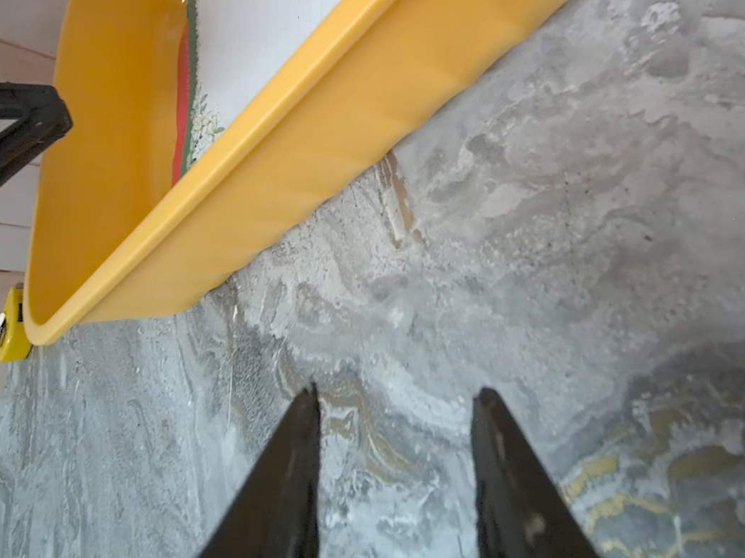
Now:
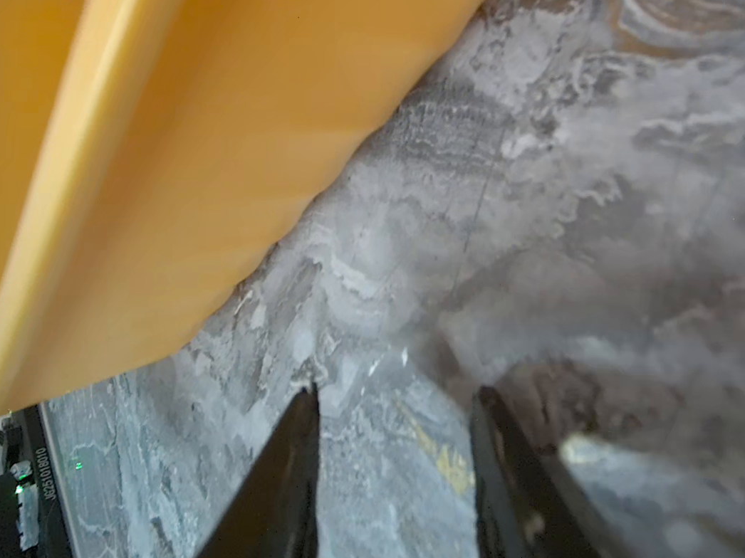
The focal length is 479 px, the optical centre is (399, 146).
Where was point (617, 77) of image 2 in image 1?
[364, 490]
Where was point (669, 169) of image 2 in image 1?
[385, 552]
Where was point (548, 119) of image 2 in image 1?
[340, 509]
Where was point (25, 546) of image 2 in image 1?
out of view
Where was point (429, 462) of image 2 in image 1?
out of view
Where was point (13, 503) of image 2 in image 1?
out of view
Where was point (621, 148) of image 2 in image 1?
[368, 535]
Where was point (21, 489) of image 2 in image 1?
out of view
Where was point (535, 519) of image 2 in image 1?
on the gripper
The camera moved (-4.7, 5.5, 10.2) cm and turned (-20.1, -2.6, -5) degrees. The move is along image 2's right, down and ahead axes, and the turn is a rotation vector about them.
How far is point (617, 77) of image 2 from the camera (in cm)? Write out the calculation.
In image 1: (364, 490)
Lens distortion: small, but non-square pixels can throw off triangulation
Depth by eye ≈ 8.1 cm
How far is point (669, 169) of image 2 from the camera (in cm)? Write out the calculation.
In image 1: (385, 552)
Lens distortion: small, but non-square pixels can throw off triangulation
Depth by eye ≈ 7.5 cm
